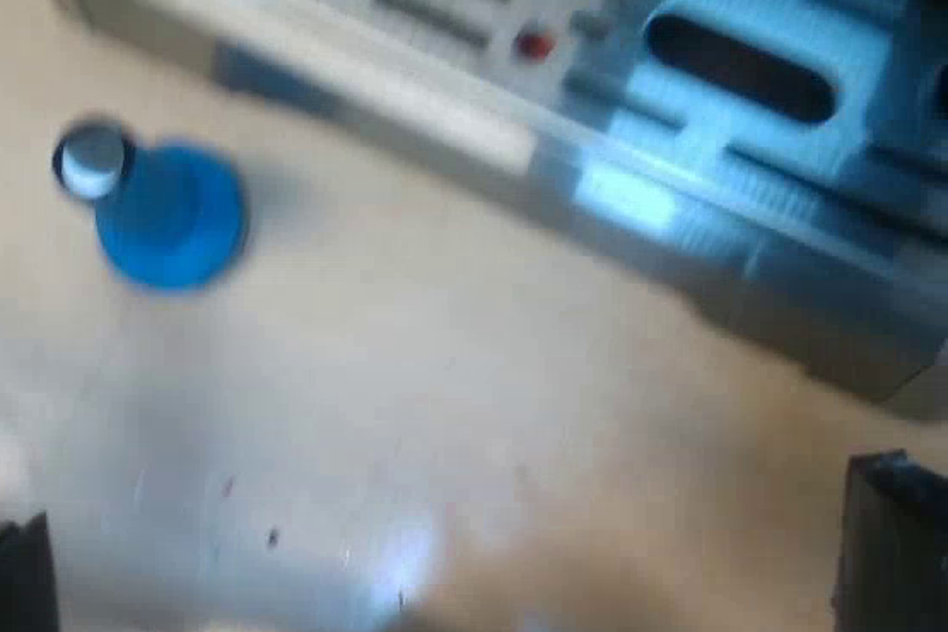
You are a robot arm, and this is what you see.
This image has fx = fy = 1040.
what depth is the pale wooden table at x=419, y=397 at
Reply in plain English.
=> Estimated at 34.7 cm.
need width of the blue tamper
Reply in plain English.
=> It measures about 5.0 cm.
Roughly how far is the pale wooden table from the coffee machine at x=538, y=89 in the actual scene? Reply in plain English.
=> Just about 10.9 cm.
